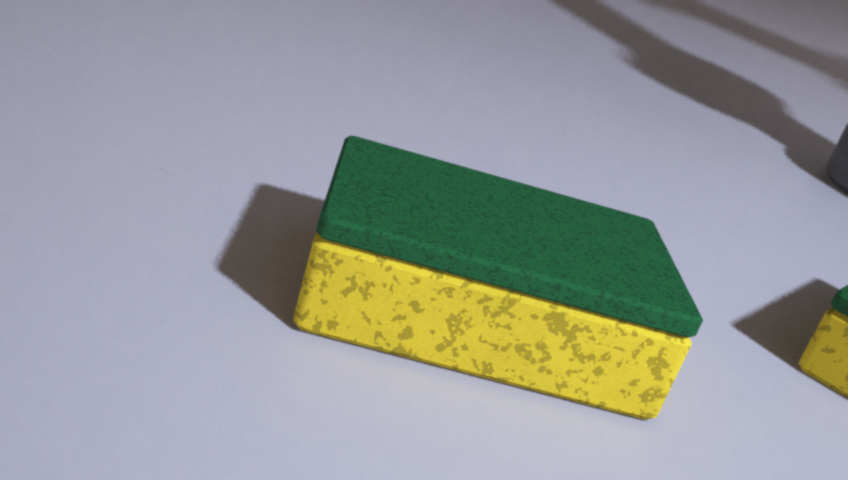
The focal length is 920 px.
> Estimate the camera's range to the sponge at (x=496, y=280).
Somewhere near 219 millimetres.
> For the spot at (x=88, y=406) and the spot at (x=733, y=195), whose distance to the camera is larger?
The spot at (x=733, y=195) is further.
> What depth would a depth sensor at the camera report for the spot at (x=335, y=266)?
I'd say 218 millimetres.
